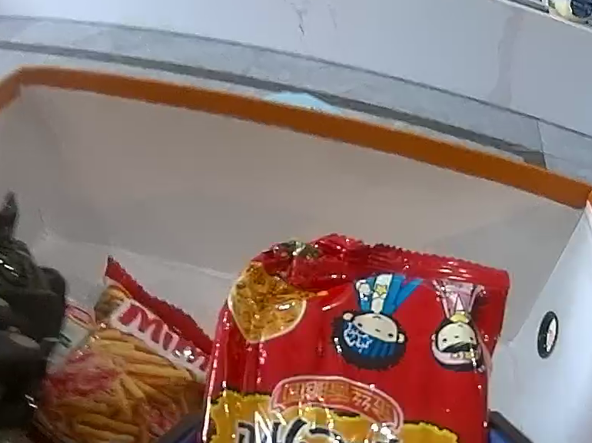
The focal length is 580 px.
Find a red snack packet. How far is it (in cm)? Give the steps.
Position in the image: (344, 442)
Opposite edges: (208, 406), (486, 421)
Size in the image = sqrt((486 - 208)^2 + (421 - 406)^2) = 278 px
Actual size: about 6.2 cm
Depth = focal length * actual size / size in the image = 580 * 6.2 / 278 = 12.9 cm
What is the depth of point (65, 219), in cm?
30.3
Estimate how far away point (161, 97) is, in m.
0.244
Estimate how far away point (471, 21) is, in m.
1.369
